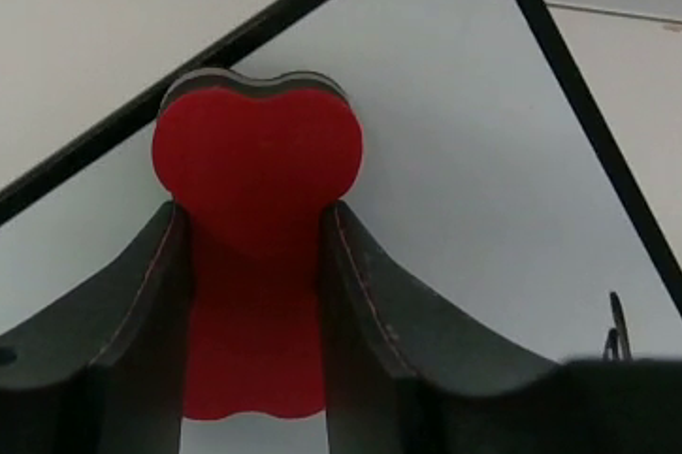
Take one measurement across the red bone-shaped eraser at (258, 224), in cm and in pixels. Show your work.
Real size: about 6.8 cm
Edges: (258, 81), (258, 413)
Apparent size = 413 - 81 = 332 px
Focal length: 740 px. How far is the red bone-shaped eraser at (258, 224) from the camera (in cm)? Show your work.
Distance = focal length * real size / apparent size = 740 * 6.8 / 332 = 15.2 cm
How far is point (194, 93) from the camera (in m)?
0.13
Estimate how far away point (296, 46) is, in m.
0.16
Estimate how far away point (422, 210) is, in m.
0.17
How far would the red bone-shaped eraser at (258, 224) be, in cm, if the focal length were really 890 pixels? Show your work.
Distance = focal length * real size / apparent size = 890 * 6.8 / 332 = 18.2 cm
